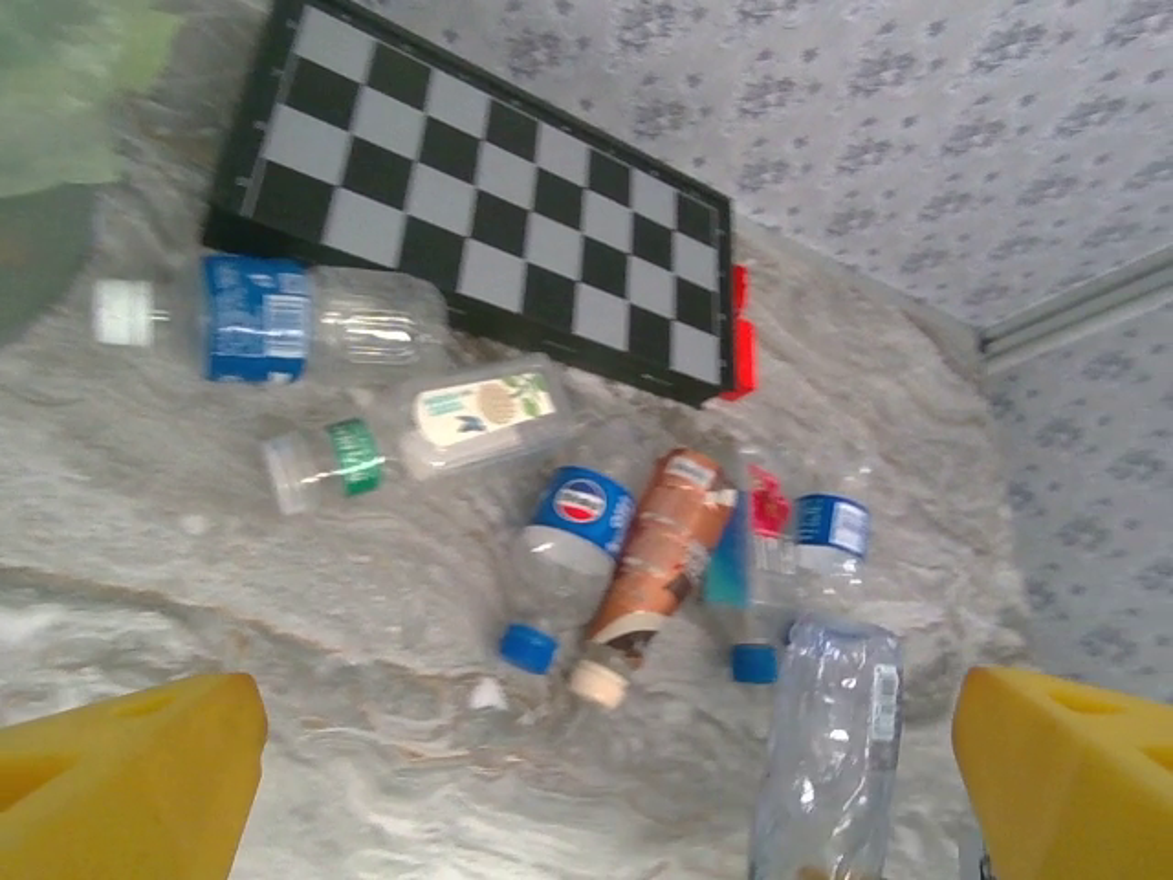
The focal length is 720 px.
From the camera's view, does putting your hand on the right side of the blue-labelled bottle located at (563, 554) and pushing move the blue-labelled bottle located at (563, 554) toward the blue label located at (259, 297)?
yes

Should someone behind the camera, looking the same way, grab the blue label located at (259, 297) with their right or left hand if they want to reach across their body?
right

